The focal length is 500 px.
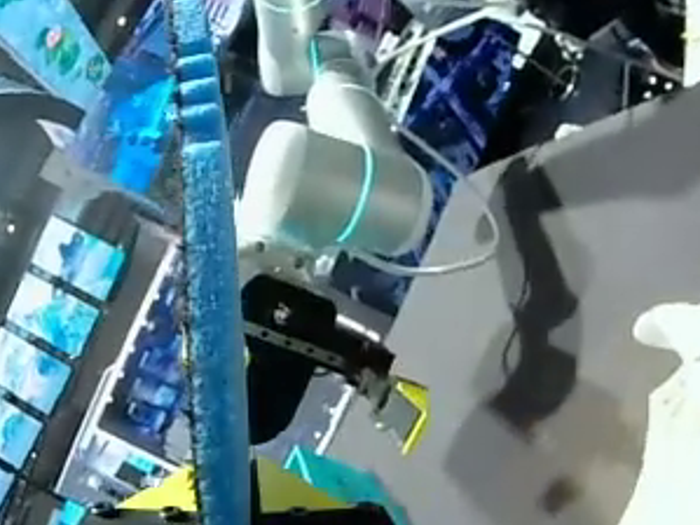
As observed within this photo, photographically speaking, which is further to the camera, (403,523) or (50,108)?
(50,108)

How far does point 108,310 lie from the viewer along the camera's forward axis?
6.202m

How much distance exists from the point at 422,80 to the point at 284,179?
95.88 inches

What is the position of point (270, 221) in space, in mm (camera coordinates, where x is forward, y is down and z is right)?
(384, -32, -62)

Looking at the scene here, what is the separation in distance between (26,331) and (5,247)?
125.6cm

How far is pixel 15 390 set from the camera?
5.679 meters

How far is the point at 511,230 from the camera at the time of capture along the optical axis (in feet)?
2.437

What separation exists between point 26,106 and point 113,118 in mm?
3884

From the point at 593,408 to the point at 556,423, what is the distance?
52 mm

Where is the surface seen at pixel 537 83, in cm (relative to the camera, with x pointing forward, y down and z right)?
(268.6, -105.5, 115.2)

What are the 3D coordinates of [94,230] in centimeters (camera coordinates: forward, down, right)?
(615.4, -46.1, -347.5)

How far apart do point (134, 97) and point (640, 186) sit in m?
2.451

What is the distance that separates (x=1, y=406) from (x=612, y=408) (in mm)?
7541

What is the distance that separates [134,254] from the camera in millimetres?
6326

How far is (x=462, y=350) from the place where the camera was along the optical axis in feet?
2.363

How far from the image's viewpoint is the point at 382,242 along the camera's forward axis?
41.6 centimetres

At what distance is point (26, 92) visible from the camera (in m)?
4.669

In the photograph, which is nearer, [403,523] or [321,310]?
[321,310]

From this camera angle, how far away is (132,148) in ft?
7.616

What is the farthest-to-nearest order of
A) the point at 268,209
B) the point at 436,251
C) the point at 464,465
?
1. the point at 436,251
2. the point at 464,465
3. the point at 268,209

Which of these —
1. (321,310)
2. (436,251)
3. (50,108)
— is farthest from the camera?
(50,108)

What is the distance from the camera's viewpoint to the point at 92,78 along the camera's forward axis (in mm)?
5191

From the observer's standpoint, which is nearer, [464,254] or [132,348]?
[464,254]
